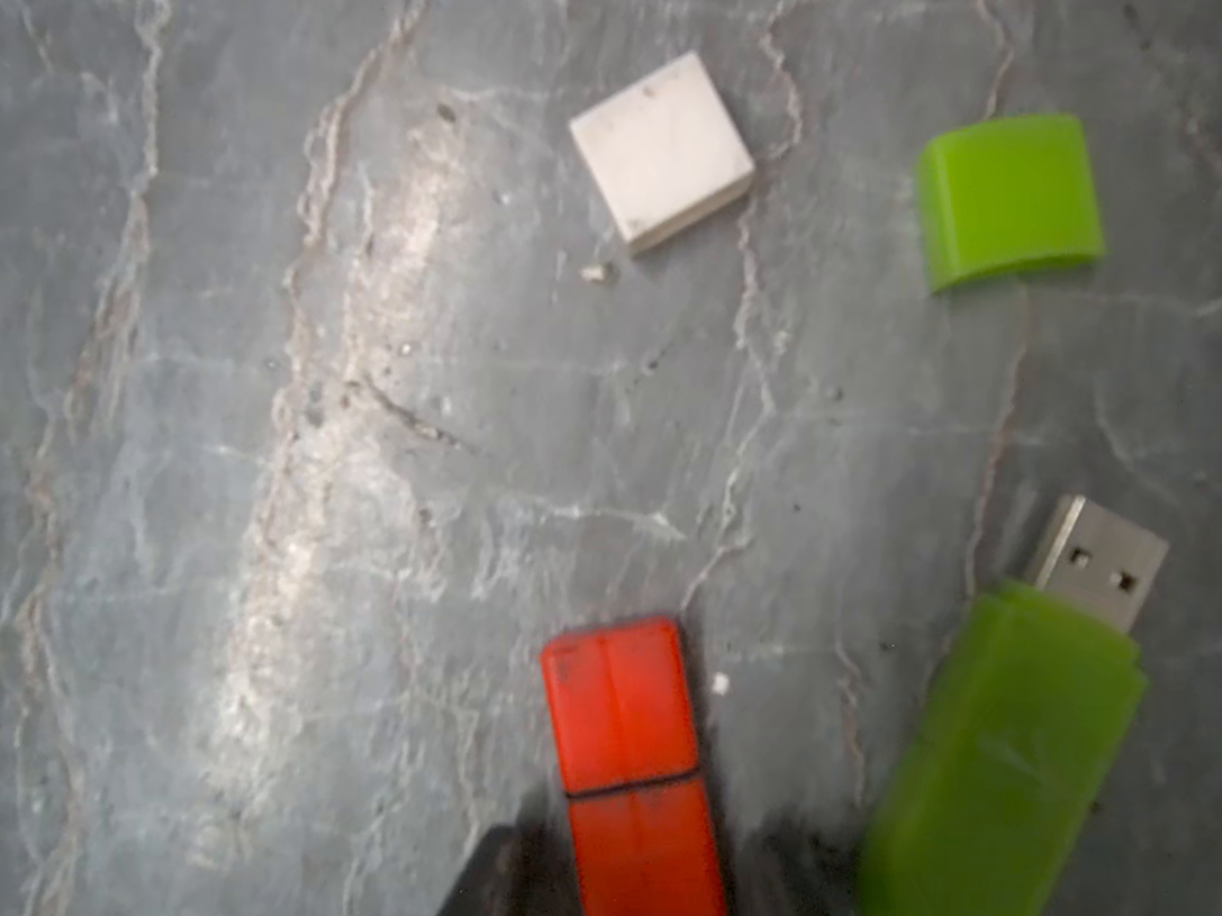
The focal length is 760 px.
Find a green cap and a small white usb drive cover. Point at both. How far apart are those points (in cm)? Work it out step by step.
Green cap: pixel (1007, 177), depth ≈ 8.9 cm
Small white usb drive cover: pixel (662, 148), depth ≈ 9.1 cm
Offset in the image plane ≈ 4.1 cm
Depth offset = 9.1 − 8.9 = 0.2 cm
Distance = √(offset in the image plane² + depth offset²) = √(4.1² + 0.2²) = 4.1 cm
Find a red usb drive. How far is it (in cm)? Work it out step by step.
Location: (617, 682)
Opposite edges: (579, 882), (718, 859)
Apparent size = √((718 − 579)² + (882 − 859)²) = 141 px
True size ≈ 1.6 cm
Distance = focal length × true size ÷ apparent size = 760 × 1.6 ÷ 141 = 8.6 cm
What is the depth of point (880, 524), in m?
0.097
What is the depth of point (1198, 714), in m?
0.096
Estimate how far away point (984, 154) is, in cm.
9.0
